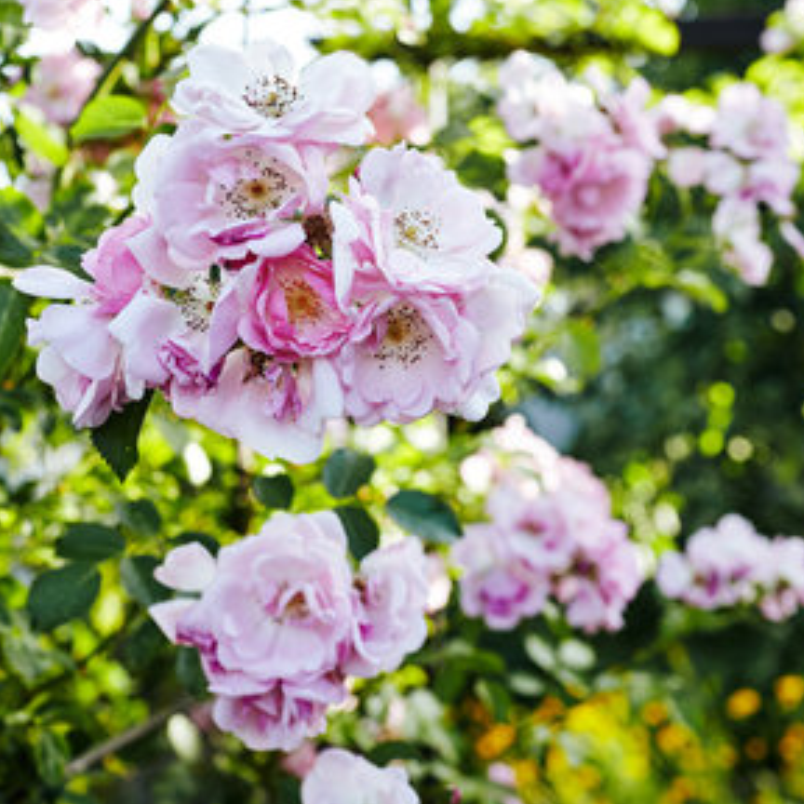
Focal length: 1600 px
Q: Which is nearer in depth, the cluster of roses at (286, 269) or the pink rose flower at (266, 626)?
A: the cluster of roses
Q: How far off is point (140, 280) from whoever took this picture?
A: 46.2 cm
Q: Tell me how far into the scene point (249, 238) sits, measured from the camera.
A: 44.3 cm
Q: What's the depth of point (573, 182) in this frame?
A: 73.8 cm
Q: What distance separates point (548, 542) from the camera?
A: 76.3 cm
